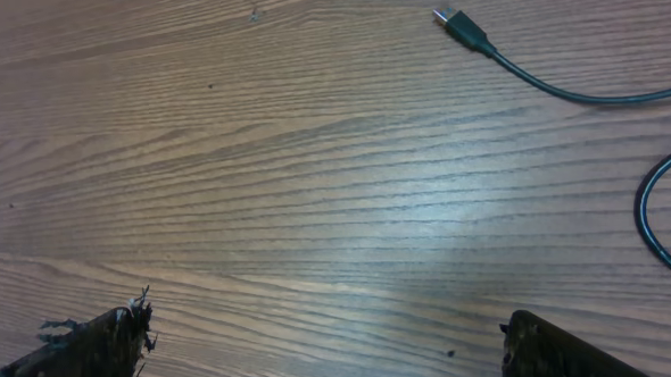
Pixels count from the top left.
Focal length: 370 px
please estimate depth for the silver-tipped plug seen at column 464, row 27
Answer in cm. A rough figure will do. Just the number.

25

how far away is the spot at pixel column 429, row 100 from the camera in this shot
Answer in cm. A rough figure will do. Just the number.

26

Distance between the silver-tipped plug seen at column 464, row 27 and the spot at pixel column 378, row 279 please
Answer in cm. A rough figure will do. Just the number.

18

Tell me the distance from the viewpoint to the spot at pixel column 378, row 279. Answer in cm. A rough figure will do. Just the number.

25

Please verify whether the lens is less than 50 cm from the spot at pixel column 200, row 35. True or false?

True.

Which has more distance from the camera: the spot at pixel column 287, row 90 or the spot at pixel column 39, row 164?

spot at pixel column 39, row 164

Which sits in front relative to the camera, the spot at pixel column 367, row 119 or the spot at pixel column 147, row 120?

spot at pixel column 367, row 119

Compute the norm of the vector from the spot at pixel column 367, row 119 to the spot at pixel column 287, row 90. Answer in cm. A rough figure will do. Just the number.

7

